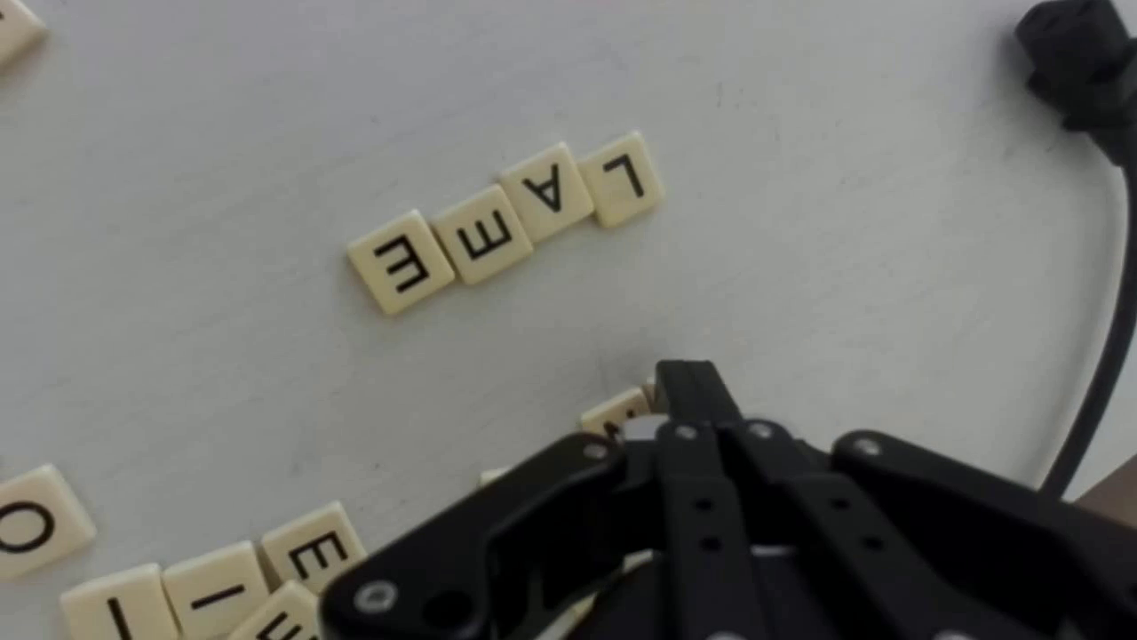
Q1. Tell me the width of the pale tile at (480, 229) in the real world. Answer in millimetres. Reply in plain English.
A1. I'd say 19 mm.

Q2. What distance separates the pale tile at (480, 229) from the camera? Answer in millimetres. Reply in plain English.
A2. Roughly 155 mm from the viewpoint.

